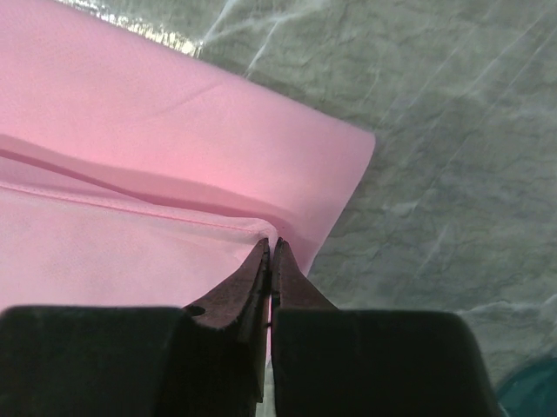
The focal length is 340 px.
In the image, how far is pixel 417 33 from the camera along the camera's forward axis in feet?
0.465

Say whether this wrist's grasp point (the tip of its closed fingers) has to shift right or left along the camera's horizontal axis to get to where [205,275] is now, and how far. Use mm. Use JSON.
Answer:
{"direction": "left", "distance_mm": 35}

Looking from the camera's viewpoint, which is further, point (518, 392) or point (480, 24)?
point (518, 392)

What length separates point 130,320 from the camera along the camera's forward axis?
0.109 ft

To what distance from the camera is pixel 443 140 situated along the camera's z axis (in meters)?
0.157

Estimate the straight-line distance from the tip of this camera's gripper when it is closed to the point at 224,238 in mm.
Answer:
29

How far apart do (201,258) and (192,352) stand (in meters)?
0.134

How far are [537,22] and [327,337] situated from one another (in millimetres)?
177

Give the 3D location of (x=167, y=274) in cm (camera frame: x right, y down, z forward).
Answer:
(-5.9, 3.4, 17.2)

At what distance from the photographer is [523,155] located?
16.1 centimetres

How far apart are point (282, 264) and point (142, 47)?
103 mm

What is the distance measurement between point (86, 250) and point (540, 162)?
224 mm

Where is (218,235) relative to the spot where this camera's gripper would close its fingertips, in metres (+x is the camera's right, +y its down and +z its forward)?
(-0.026, -0.005, 0.015)

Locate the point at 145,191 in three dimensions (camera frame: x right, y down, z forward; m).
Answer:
(-0.064, -0.007, 0.157)

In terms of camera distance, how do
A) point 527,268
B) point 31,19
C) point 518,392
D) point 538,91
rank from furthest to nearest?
point 518,392 > point 527,268 > point 538,91 > point 31,19

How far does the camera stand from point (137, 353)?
0.031 metres

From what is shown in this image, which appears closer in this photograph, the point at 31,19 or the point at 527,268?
the point at 31,19

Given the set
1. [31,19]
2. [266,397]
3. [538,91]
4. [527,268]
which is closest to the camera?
[266,397]

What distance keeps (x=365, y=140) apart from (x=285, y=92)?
0.135 feet

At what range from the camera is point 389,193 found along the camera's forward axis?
163 mm

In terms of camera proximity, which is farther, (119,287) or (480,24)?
(119,287)

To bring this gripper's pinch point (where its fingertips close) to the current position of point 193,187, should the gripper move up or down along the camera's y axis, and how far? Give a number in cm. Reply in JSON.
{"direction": "up", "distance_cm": 2.7}

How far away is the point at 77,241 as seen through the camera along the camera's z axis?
0.535ft

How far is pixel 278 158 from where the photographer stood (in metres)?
0.153

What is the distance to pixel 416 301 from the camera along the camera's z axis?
18.3cm

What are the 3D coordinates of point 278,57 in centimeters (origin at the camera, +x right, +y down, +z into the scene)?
(-0.3, -6.2, 14.1)

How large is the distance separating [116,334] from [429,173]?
15.6 cm
